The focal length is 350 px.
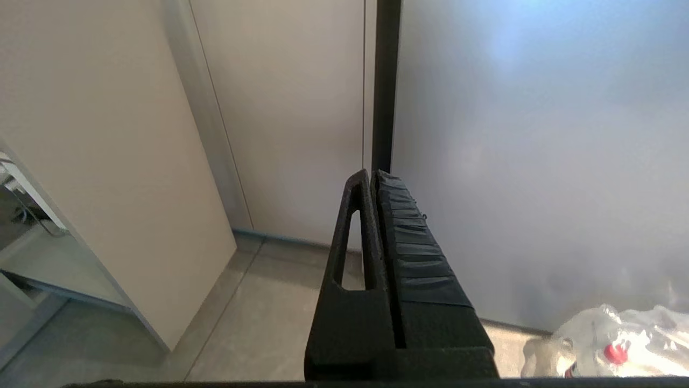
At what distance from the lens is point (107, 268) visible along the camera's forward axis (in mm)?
545

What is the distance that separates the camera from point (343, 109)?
65.8cm

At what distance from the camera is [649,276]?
611mm

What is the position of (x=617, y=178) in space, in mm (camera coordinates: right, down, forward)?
(414, -26, 512)

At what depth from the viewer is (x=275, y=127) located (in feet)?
2.379

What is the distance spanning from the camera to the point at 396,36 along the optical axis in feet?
1.576

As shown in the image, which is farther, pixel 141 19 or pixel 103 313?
pixel 103 313

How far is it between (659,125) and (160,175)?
30.34 inches

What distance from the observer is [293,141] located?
2.414 ft

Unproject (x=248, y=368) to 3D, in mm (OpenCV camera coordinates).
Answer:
(-218, 401, 802)

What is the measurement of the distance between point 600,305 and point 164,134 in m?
0.905

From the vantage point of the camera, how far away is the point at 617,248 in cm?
59.2

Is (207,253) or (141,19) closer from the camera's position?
(141,19)

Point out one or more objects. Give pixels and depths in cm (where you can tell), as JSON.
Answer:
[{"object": "beige cabinet panel", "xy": [290, 107], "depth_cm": 68.5}, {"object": "crumpled clear plastic bag", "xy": [608, 339]}, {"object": "fridge door", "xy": [539, 150], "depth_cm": 52.2}, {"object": "tiled floor", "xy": [258, 323], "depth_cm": 88.2}]

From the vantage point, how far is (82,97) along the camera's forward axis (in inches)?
18.27

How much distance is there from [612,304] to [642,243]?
0.584ft

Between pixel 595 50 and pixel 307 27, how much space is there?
1.361 ft

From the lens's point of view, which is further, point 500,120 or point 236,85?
point 236,85
